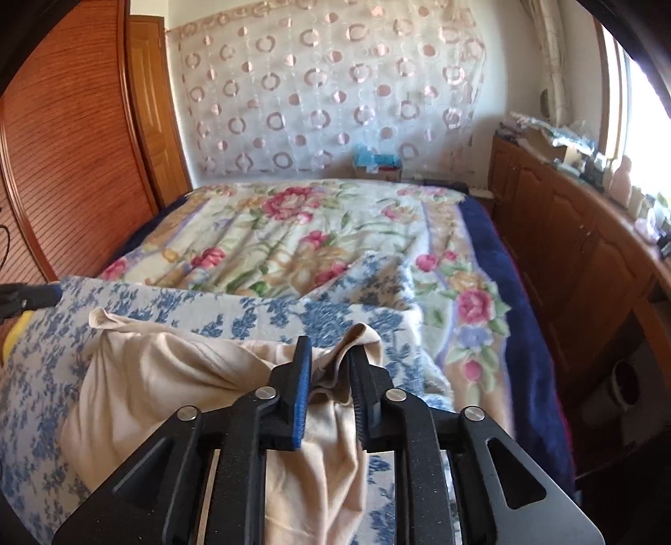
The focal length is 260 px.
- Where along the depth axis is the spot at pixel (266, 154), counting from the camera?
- That's 1.82m.
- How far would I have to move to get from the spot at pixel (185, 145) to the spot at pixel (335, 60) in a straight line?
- Approximately 1.43m.
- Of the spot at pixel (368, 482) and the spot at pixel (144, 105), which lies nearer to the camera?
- It looks like the spot at pixel (368, 482) is nearer.
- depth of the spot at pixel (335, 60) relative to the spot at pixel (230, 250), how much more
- It's 0.45m farther away.
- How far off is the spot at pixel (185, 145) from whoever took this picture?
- It's roughly 1.80m from the lens.
